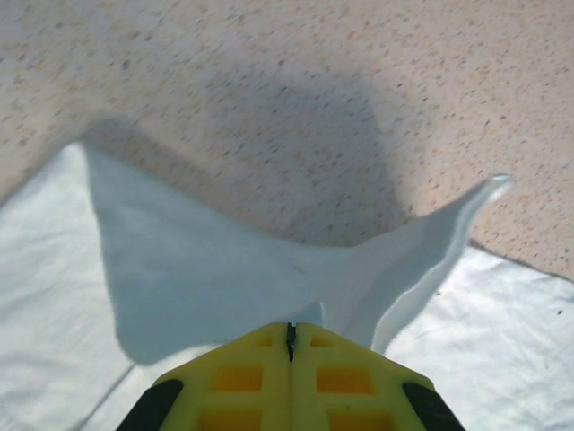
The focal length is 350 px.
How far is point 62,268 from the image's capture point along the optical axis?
0.189m

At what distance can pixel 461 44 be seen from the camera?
276mm

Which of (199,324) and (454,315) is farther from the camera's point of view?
(454,315)

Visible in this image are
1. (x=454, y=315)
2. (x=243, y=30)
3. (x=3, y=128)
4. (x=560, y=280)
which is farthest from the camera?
(x=560, y=280)

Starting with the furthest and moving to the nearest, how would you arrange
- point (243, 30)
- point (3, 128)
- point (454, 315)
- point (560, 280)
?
point (560, 280)
point (454, 315)
point (243, 30)
point (3, 128)

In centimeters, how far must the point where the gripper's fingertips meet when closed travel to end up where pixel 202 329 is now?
13.1

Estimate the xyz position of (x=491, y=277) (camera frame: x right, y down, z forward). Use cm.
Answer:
(16.4, 5.0, 27.7)

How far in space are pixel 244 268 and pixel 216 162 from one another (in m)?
0.068

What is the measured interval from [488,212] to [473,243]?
2.9 cm

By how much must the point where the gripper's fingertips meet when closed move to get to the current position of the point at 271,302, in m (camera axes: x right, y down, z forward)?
(-0.011, 0.020, 0.126)

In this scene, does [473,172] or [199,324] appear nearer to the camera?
[199,324]

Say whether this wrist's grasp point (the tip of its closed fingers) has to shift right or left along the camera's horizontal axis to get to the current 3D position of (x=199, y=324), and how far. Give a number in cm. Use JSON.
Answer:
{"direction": "left", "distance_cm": 5.4}

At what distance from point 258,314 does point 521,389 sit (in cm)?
23.9

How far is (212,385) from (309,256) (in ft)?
0.558

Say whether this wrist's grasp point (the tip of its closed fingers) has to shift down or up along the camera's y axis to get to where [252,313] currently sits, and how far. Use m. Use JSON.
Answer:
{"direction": "down", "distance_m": 0.027}

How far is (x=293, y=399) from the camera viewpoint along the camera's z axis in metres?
0.059

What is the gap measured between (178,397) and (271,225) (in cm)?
17.0

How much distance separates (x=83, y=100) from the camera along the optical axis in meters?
0.194

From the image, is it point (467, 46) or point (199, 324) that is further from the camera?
point (467, 46)

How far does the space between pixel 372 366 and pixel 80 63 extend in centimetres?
21.6

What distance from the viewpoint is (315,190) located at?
235 mm

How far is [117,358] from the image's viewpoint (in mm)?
197

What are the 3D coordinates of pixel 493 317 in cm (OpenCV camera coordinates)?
(16.6, 8.2, 27.7)

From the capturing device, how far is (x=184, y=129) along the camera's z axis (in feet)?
0.690

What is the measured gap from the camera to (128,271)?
0.200m

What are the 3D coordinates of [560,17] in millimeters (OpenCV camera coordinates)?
(244, -176, 309)

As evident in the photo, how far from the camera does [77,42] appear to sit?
0.634 ft
